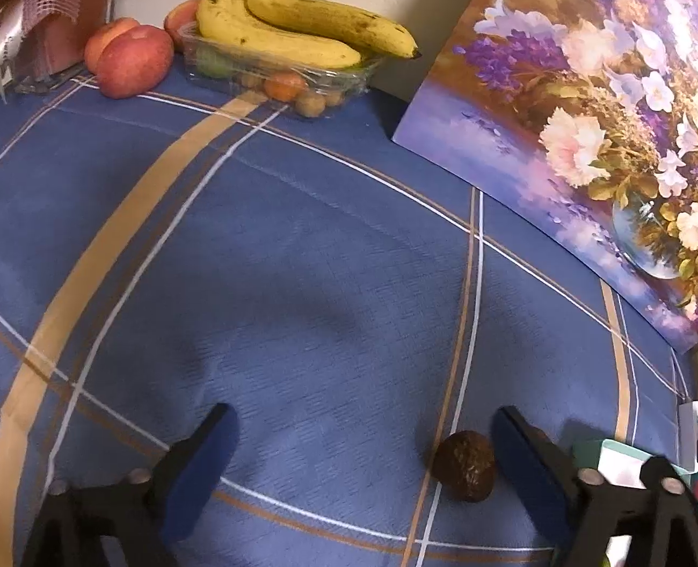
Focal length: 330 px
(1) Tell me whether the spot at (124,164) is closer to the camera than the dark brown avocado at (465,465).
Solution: no
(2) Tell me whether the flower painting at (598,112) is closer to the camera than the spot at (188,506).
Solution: no
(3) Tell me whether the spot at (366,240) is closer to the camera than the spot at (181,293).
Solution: no
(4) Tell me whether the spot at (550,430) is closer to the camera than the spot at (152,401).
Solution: no
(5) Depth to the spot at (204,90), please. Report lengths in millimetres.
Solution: I'd estimate 253 mm.
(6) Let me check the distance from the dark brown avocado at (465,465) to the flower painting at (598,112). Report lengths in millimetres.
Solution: Somewhere around 309 mm.
